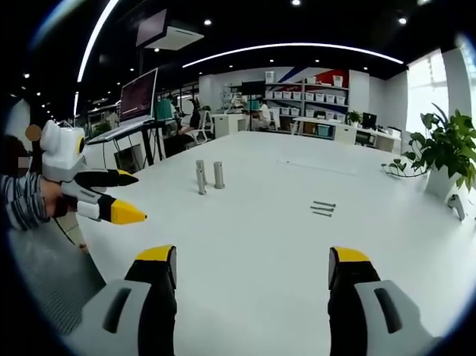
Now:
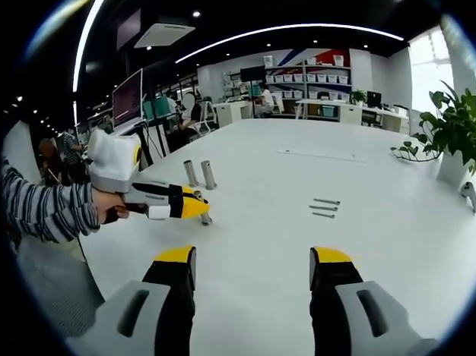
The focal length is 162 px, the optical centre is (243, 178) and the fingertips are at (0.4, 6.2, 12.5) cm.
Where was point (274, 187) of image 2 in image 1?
[278, 191]
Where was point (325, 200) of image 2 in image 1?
[323, 203]
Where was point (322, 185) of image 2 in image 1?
[320, 192]
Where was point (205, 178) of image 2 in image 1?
[215, 178]
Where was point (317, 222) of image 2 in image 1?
[317, 221]
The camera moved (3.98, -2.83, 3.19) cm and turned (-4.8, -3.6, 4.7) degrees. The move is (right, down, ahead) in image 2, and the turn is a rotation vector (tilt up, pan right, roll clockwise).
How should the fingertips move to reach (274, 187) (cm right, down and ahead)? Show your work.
In image 1: (278, 191)
Lens distortion: small
Without the rotation = (278, 191) rotated by (4.8, 3.6, -4.7) degrees = (289, 174)
Shift in x = 289 − 274 = 15 px
Pixels from centre = 289 − 243 = 46 px
Depth = (focal length × move right − pixels from centre × move ahead) ÷ shift = (162 × 3.98 − 46 × 3.19) ÷ 15 = (644.76 − 146.74) ÷ 15 = 498.02 ÷ 15 = 33.2 cm
Right of the camera ≈ 6.4 cm
Down from the camera ≈ 2.0 cm
From the fingertips = (right, down, depth) − fingertips = (6.4, 2.0, 33.2) − (0.4, 6.2, 12.5) = (6.0, -4.2, 20.7) cm
If I closed now, would that point be between the fingertips? no
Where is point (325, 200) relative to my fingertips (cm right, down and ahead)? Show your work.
In image 1: (323, 203)
Lens distortion: small
Without the rotation = (323, 203) rotated by (4.8, 3.6, -4.7) degrees = (337, 183)
Shift in y = 183 − 200 = -17 px
Pixels from centre = 183 − 178 = 5 px
Depth = (focal length × move down − pixels from centre × move ahead) ÷ shift = (162 × (-2.83) − 5 × 3.19) ÷ (-17) = (-458.46 − 15.95) ÷ (-17) = -474.41 ÷ (-17) = 27.9 cm
Right of the camera ≈ 15.5 cm
Down from the camera ≈ 4.3 cm
From the fingertips = (right, down, depth) − fingertips = (15.5, 4.3, 27.9) − (0.4, 6.2, 12.5) = (15.1, -1.9, 15.4) cm
If I closed now, would that point be between the fingertips? no
